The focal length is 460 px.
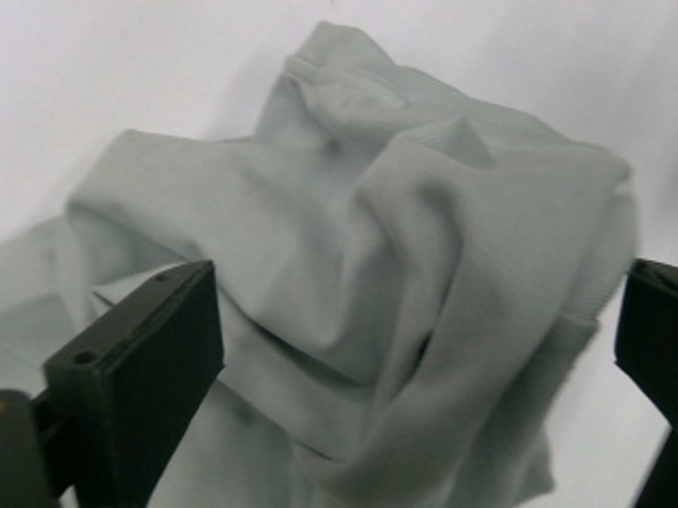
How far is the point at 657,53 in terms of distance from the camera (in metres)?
0.25

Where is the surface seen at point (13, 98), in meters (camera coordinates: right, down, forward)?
(-0.162, -0.078, 0.240)

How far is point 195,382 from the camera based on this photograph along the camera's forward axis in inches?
3.49

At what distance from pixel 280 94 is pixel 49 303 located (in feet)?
0.47

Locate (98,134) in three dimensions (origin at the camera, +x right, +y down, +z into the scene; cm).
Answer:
(-12.0, -6.0, 23.9)

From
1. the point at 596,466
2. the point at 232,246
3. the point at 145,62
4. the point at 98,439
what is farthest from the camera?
the point at 145,62

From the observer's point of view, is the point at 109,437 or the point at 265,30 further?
the point at 265,30

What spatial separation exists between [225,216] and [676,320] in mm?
163

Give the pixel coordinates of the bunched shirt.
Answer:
(399,276)

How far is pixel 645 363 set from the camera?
0.279ft

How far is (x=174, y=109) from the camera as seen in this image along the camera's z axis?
24.2 centimetres

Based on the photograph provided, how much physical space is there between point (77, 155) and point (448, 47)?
20.2cm

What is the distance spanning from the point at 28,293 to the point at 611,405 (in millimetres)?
280

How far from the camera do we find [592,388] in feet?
0.75

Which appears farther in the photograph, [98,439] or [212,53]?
[212,53]

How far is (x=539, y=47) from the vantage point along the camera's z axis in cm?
25.3

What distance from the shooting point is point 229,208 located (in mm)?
197

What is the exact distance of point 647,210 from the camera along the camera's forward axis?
242 mm
